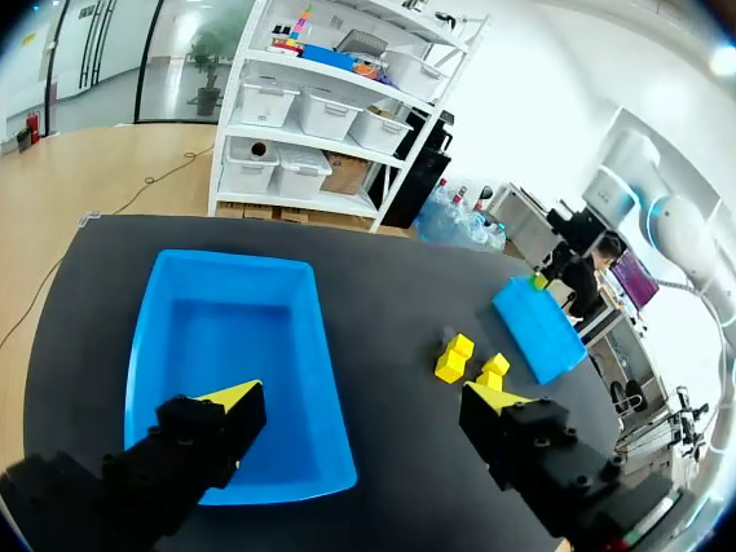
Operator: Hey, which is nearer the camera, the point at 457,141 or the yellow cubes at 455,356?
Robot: The yellow cubes at 455,356
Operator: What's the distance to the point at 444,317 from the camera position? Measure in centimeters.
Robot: 44.6 cm
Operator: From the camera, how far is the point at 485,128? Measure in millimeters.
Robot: 2081 mm
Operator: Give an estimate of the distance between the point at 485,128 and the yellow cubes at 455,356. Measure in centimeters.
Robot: 247.2 cm
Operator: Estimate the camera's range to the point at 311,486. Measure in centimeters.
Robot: 14.2 cm
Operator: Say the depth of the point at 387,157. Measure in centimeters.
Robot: 151.3 cm
